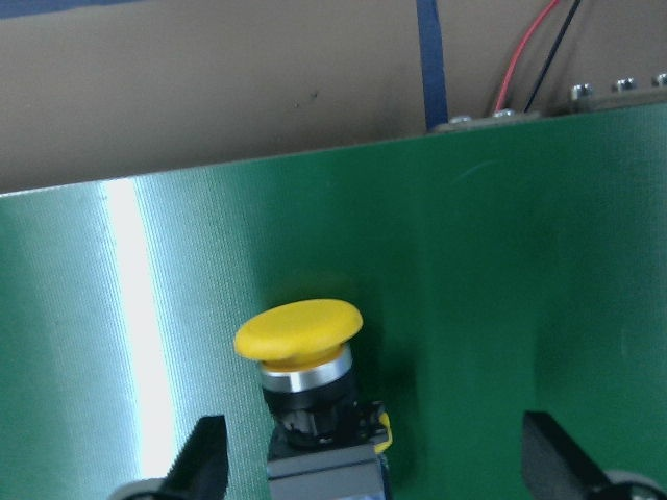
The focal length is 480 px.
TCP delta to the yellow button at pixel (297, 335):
Left by 2.3 centimetres / up by 3.5 centimetres / back by 1.5 centimetres
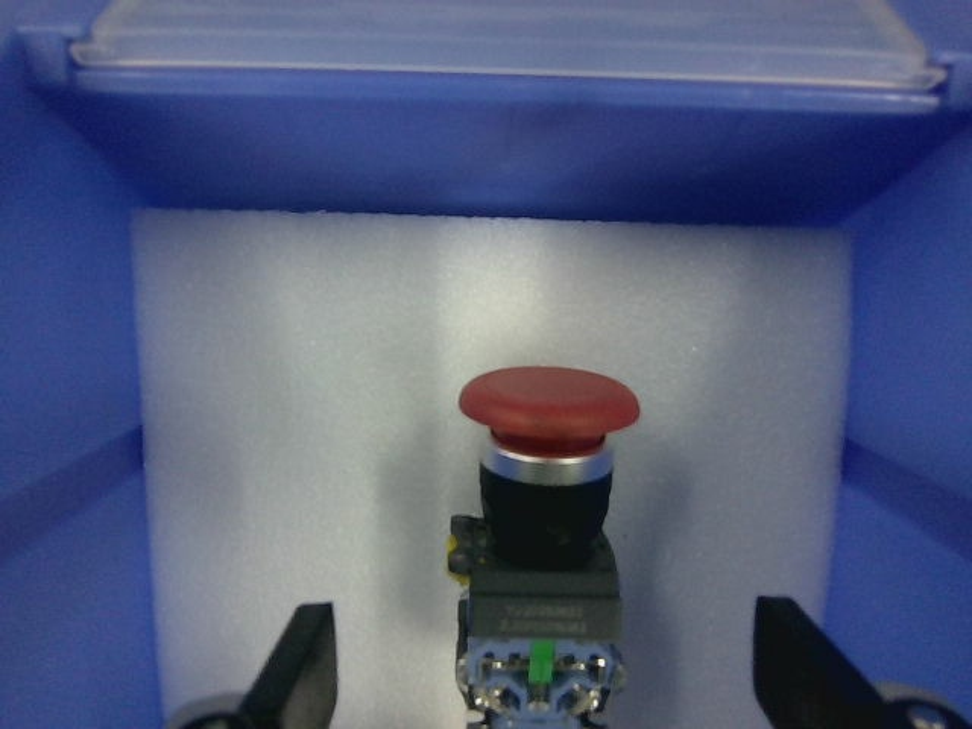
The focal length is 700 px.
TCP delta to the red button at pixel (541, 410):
Left by 0.1 centimetres / up by 4.9 centimetres / back by 0.1 centimetres
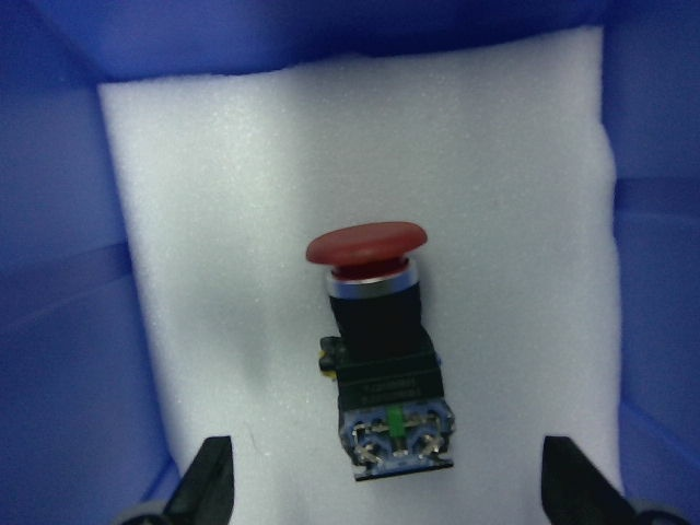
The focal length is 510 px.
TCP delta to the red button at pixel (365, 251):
Left by 0.8 centimetres / up by 6.1 centimetres / forward by 0.7 centimetres
